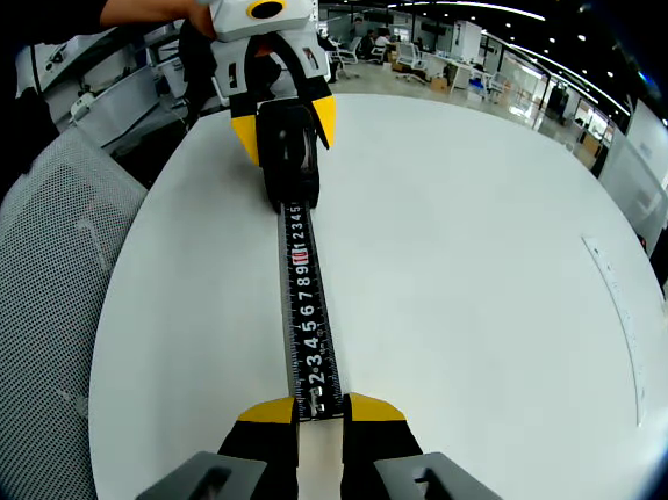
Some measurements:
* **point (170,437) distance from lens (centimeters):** 9.2
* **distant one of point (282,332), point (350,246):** point (350,246)
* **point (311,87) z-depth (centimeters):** 18.5
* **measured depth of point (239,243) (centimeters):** 18.4
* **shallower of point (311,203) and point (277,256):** point (277,256)
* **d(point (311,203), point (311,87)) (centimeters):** 11.0
